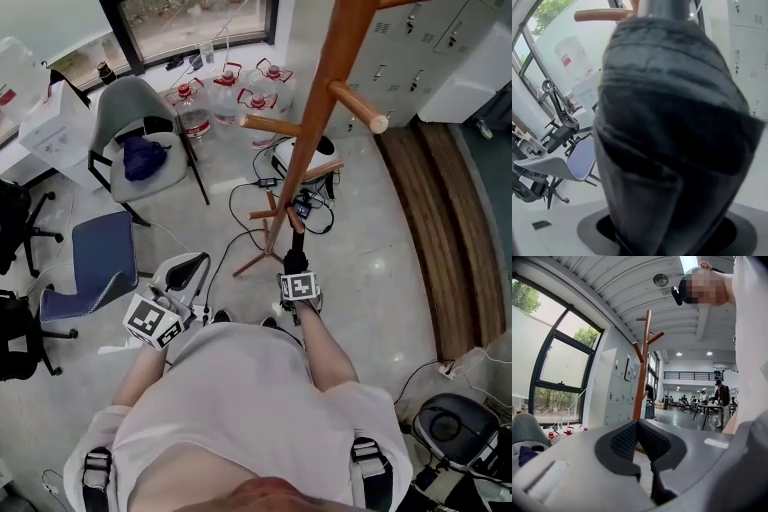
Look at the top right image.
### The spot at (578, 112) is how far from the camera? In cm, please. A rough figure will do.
206 cm.

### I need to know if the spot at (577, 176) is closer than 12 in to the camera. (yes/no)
No.

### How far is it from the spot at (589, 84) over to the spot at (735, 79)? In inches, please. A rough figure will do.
54 in.

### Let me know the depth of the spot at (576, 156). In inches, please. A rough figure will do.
36 in.

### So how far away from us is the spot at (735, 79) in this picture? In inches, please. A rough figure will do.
25 in.

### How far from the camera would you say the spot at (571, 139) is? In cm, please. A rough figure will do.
168 cm.

